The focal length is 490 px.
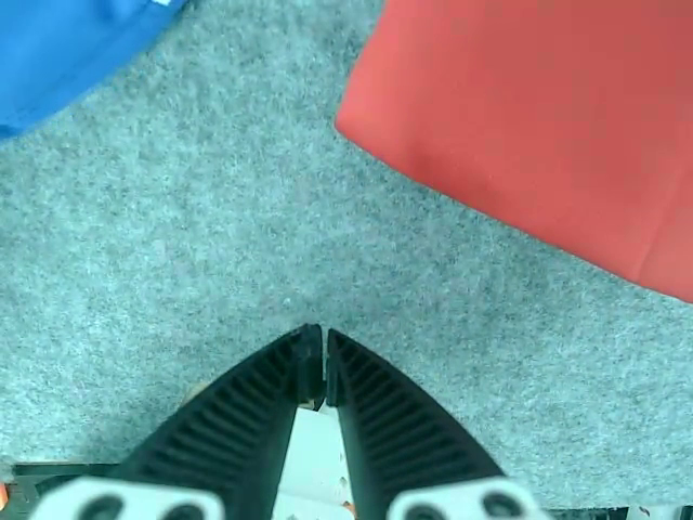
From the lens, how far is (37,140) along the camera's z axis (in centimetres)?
19.3

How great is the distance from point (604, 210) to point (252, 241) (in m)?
0.137

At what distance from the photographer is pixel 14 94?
18.2 cm

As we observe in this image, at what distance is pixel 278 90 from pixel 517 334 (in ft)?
0.490

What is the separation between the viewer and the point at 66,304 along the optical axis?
0.224 meters

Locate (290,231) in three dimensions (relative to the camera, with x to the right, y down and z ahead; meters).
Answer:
(-0.029, -0.012, 0.208)

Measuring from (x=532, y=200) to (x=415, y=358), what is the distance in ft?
0.326

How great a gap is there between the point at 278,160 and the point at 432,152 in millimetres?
65

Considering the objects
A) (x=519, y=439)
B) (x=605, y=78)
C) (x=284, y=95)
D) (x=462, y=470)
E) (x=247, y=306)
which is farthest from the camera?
(x=519, y=439)

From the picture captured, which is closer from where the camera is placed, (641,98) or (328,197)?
(641,98)

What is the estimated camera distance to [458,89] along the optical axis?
155 mm

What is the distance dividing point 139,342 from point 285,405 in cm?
15.3

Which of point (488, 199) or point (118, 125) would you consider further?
point (118, 125)

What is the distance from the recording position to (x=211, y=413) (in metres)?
0.095

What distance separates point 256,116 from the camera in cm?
18.8

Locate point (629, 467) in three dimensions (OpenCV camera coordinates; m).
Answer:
(0.146, 0.111, 0.262)

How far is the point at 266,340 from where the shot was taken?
0.230 m

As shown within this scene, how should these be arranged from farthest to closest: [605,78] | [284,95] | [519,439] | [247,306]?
[519,439]
[247,306]
[284,95]
[605,78]

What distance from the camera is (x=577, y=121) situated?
160 mm

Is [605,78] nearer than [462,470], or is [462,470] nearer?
[462,470]

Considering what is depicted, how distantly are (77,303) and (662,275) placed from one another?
0.242 m

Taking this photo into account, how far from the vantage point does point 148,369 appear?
0.237 m

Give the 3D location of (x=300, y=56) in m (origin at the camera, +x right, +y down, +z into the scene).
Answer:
(-0.021, -0.074, 0.179)
